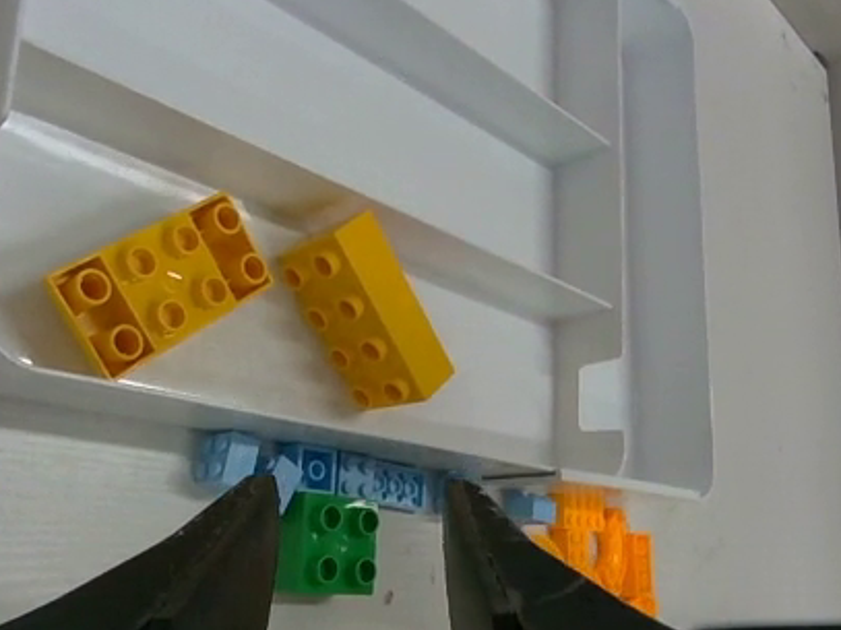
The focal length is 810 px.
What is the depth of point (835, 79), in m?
0.80
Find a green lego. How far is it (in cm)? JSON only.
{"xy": [327, 529], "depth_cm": 25.0}
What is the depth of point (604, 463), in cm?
34.9
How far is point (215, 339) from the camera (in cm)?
25.3
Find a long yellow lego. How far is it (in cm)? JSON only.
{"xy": [158, 286], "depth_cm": 21.9}
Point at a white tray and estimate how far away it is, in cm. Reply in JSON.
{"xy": [461, 69], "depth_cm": 32.1}
